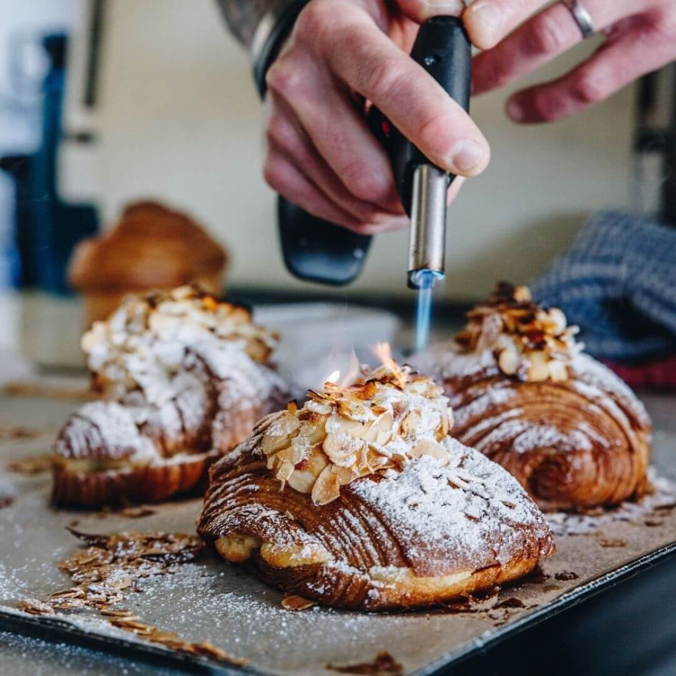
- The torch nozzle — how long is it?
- Roughly 5.3 cm
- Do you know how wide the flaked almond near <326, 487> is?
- Roughly 1.1 cm
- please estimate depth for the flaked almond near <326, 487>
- Roughly 58.8 cm
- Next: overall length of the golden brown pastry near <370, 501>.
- Roughly 14.1 cm
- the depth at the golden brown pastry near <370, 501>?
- Roughly 58.5 cm
